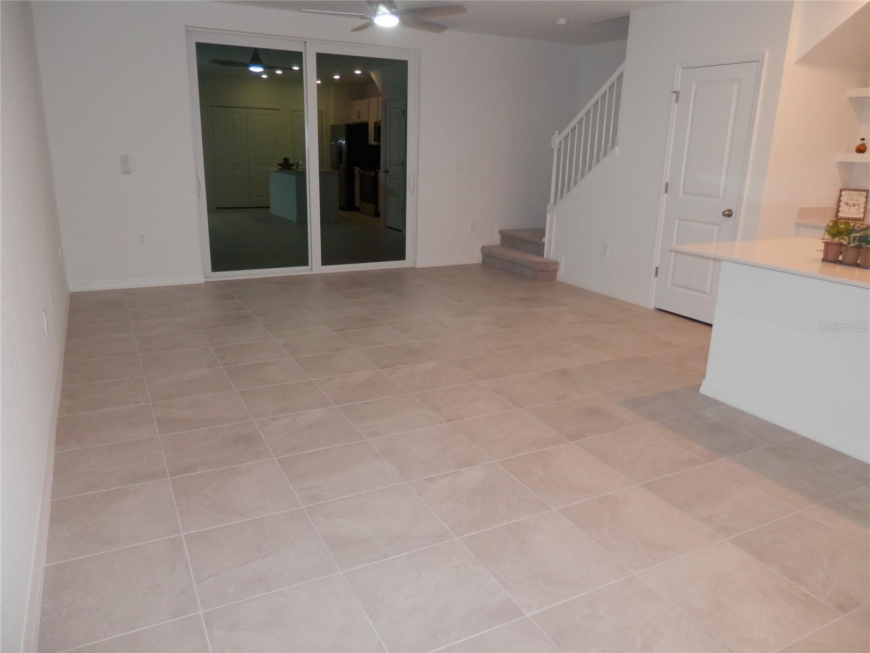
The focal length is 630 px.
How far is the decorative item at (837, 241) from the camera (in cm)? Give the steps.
Edge pixels: (841, 219), (828, 262)
Actual size ≈ 25.2 cm
Size in the image = √((841 − 828)² + (262 − 219)²) = 45 px
Distance = focal length × actual size / size in the image = 630 × 25.2 / 45 = 352.8 cm
